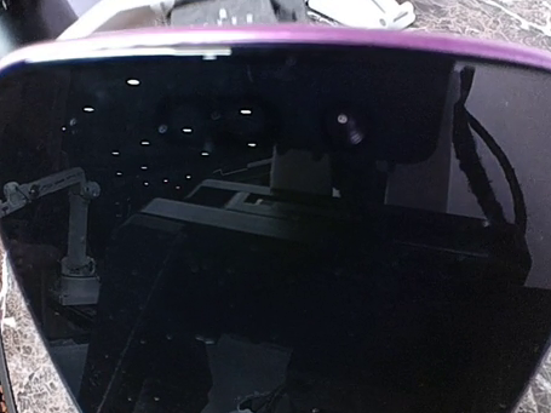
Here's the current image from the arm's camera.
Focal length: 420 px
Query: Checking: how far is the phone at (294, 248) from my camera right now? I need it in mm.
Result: The phone at (294, 248) has a depth from the camera of 44mm.
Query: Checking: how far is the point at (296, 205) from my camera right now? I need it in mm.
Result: The point at (296, 205) has a depth from the camera of 42mm.
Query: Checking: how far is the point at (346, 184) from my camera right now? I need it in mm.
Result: The point at (346, 184) has a depth from the camera of 41mm.
